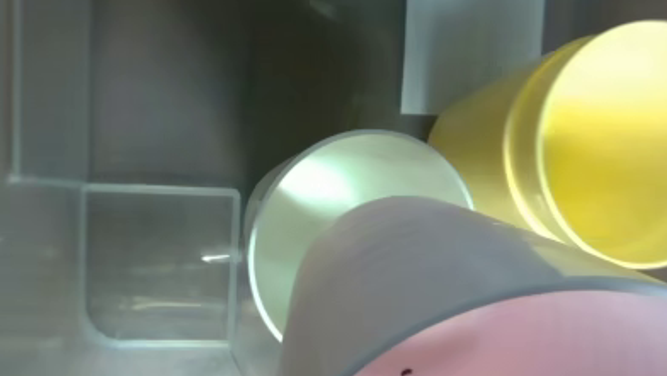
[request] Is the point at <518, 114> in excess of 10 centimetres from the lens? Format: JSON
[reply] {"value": true}
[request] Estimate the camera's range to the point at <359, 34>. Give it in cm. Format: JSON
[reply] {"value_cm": 26.5}
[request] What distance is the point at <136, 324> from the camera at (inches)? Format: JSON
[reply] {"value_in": 9.6}
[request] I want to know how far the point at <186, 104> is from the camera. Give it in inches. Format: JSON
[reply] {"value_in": 9.6}
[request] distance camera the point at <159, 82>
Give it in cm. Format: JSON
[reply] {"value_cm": 24.0}
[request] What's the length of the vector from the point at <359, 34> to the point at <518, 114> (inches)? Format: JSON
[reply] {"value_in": 3.9}
